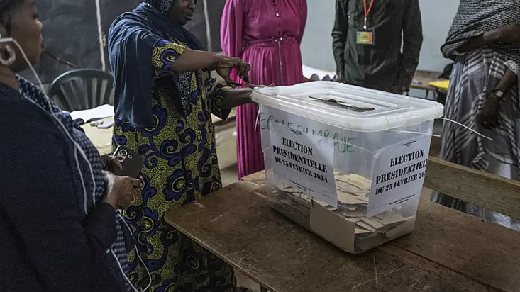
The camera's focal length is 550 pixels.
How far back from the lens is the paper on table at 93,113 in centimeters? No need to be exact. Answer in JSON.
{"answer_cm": 283}
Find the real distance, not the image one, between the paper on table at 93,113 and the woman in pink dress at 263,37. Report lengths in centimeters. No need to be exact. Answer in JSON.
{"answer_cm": 99}
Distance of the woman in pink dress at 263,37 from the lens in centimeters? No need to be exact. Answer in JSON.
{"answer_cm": 252}
